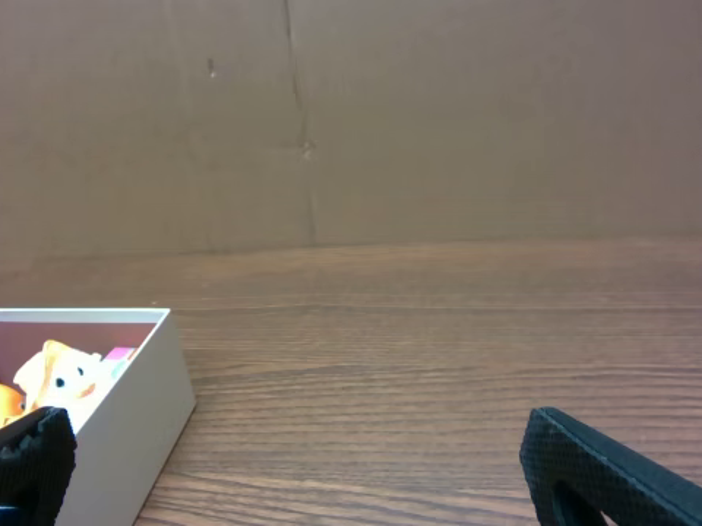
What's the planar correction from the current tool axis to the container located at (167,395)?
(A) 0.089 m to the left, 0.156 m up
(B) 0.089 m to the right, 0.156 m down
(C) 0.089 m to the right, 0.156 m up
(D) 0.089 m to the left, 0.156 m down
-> (D)
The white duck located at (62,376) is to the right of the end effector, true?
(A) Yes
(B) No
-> (B)
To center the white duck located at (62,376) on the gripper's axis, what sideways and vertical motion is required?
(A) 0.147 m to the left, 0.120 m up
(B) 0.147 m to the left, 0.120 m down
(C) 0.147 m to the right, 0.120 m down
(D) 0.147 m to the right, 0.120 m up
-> (B)
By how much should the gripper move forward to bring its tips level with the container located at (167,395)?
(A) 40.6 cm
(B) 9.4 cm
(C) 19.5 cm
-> (C)
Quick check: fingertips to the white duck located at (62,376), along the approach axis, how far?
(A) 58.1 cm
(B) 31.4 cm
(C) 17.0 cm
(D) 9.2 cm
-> (C)
